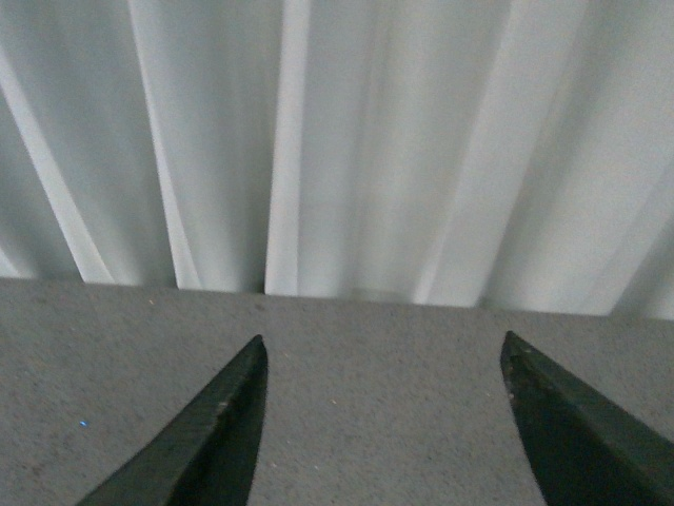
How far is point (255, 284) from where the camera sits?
0.58 meters

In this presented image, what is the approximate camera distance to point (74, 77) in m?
0.39

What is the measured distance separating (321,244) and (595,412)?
439 millimetres

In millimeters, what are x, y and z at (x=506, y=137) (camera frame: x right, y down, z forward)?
(165, -119, 408)

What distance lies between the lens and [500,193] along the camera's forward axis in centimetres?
45.1

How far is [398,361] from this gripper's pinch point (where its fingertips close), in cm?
40.9

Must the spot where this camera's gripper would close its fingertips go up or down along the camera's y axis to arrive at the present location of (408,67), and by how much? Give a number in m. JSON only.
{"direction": "up", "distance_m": 0.198}

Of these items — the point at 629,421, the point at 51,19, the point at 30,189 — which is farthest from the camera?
the point at 30,189

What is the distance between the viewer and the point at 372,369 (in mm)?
481

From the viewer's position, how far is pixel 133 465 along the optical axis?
0.200 feet

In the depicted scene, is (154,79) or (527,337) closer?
(154,79)

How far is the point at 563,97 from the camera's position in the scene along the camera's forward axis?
1.277 ft

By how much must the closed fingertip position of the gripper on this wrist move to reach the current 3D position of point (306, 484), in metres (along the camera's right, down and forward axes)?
(-0.035, 0.180, 0.272)

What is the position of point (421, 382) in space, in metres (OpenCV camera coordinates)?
(0.096, 0.138, 0.471)

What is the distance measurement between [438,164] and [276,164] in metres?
0.17

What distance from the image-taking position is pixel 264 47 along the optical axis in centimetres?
39.9

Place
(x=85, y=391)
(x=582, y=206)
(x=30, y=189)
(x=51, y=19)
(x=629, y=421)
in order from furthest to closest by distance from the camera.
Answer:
(x=30, y=189), (x=582, y=206), (x=85, y=391), (x=51, y=19), (x=629, y=421)

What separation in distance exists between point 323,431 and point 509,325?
290 millimetres

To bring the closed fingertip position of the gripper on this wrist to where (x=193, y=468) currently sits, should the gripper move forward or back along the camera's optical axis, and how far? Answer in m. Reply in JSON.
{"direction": "back", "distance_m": 0.038}

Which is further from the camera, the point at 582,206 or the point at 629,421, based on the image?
the point at 582,206

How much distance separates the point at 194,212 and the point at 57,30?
20.1 centimetres

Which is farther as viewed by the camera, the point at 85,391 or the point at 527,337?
the point at 527,337

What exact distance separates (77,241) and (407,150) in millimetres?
408

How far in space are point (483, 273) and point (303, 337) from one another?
24.0cm

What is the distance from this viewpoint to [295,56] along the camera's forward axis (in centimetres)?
34.7

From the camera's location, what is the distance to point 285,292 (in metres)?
0.56

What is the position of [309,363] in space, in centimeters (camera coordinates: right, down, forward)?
(-3.1, 11.9, 48.2)
